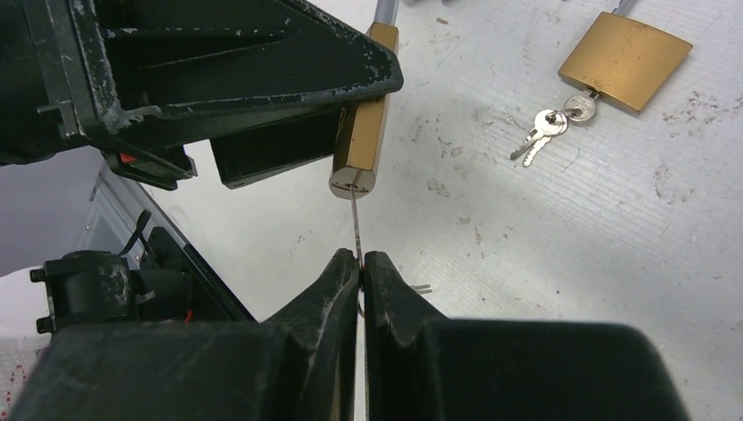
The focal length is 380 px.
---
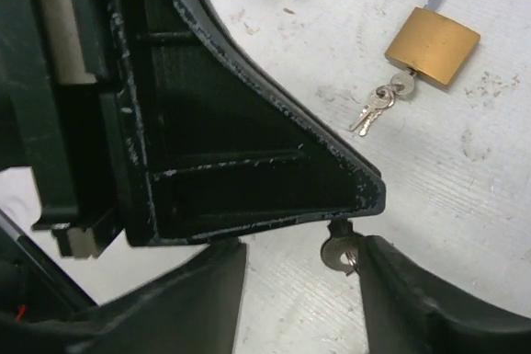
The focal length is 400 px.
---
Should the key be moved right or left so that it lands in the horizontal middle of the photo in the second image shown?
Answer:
Left
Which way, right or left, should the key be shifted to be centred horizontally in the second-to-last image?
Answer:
Left
